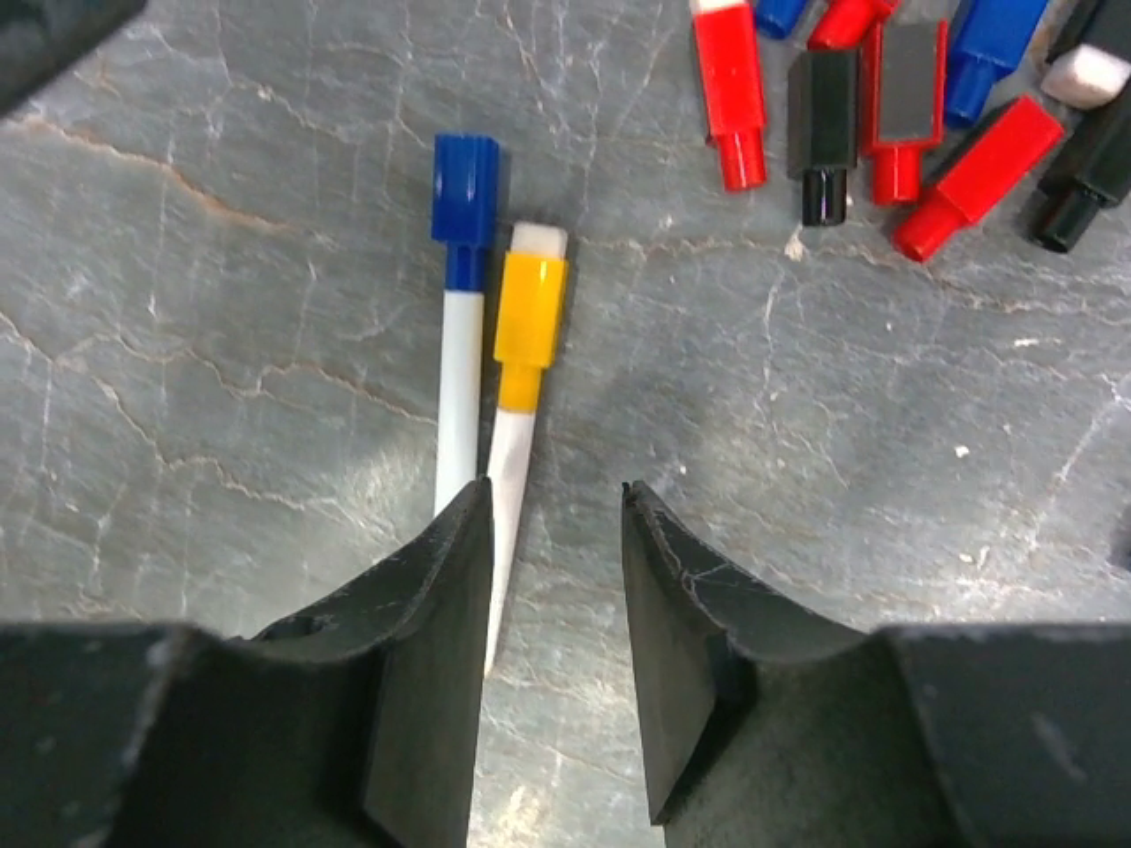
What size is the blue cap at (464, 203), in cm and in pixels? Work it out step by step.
Physical size: about 3.2 cm
Opposite edges: (461, 290), (467, 135)
Size in pixels = sqrt((467 - 461)^2 + (290 - 135)^2) = 155 px
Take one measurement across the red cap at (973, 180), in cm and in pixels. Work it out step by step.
Physical size: about 1.1 cm
Opposite edges: (957, 164), (995, 203)
Size in pixels = sqrt((995 - 957)^2 + (203 - 164)^2) = 54 px
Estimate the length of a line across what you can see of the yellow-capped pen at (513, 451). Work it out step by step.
Physical size: about 11.0 cm
Opposite edges: (486, 672), (541, 226)
Size in pixels = sqrt((541 - 486)^2 + (672 - 226)^2) = 449 px
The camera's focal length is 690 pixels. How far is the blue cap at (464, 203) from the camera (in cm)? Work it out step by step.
Distance = focal length * physical size / size in pixels = 690 * 3.2 / 155 = 14.2 cm
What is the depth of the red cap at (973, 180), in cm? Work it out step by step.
Distance = focal length * physical size / size in pixels = 690 * 1.1 / 54 = 14.1 cm
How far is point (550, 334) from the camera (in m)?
0.152
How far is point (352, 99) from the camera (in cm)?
15.8
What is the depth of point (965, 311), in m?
0.152
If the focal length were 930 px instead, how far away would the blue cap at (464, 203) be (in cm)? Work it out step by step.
Distance = focal length * physical size / size in pixels = 930 * 3.2 / 155 = 19.2 cm
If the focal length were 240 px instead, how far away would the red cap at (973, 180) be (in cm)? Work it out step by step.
Distance = focal length * physical size / size in pixels = 240 * 1.1 / 54 = 4.9 cm
